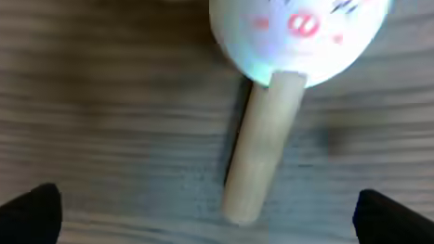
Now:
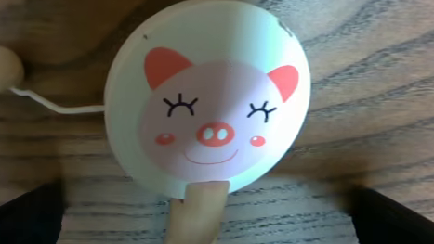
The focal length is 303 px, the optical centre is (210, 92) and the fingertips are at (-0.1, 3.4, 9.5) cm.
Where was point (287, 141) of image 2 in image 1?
[360, 46]
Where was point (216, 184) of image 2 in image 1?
[297, 74]
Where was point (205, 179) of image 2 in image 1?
[289, 68]
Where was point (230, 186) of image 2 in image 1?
[306, 81]
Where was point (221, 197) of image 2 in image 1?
[299, 90]
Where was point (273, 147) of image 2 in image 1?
[348, 48]
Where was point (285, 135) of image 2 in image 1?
[360, 38]
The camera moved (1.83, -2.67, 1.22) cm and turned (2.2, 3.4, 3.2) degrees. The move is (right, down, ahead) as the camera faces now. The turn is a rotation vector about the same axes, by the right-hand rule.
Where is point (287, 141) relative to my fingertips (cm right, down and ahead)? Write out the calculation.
Match in image 1: (360, 46)
Lens distortion: small
Without the rotation = (360, 46) rotated by (-2.2, -3.4, -3.2) degrees = (335, 51)
Disparity in y = 51 - 141 = -90 px
Pixels from centre = 51 - 92 = -41 px
Depth = (focal length · move down - pixels from centre · move ahead) / disparity = (303 · (-2.67) - (-41) · 1.22) / (-90) = (-809.01 - (-50.02)) / (-90) = -758.99 / (-90) = 8.4 cm
Right of the camera = (x - centre x) · depth / focal length = (287 - 210) · 8.4 / 303 = 2.1 cm
Down from the camera = (y - centre y) · depth / focal length = (141 - 92) · 8.4 / 303 = 1.4 cm
From the fingertips = (right, down, depth) - fingertips = (2.1, 1.4, 8.4) - (-0.1, 3.4, 9.5) = (2.2, -2.0, -1.1) cm
Would the fingertips close on that exact spot? no
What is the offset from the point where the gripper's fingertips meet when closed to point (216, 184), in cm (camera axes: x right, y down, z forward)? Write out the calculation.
Match in image 1: (297, 74)
Lens distortion: small
Without the rotation = (297, 74) rotated by (-2.2, -3.4, -3.2) degrees = (277, 82)
Disparity in y = 82 - 184 = -102 px
Pixels from centre = 82 - 92 = -10 px
Depth = (focal length · move down - pixels from centre · move ahead) / disparity = (303 · (-2.67) - (-10) · 1.22) / (-102) = (-809.01 - (-12.2)) / (-102) = -796.81 / (-102) = 7.8 cm
Right of the camera = (x - centre x) · depth / focal length = (216 - 210) · 7.8 / 303 = 0.2 cm
Down from the camera = (y - centre y) · depth / focal length = (184 - 92) · 7.8 / 303 = 2.4 cm
From the fingertips = (right, down, depth) - fingertips = (0.2, 2.4, 7.8) - (-0.1, 3.4, 9.5) = (0.3, -1.0, -1.7) cm
Would the fingertips close on that exact spot? maybe
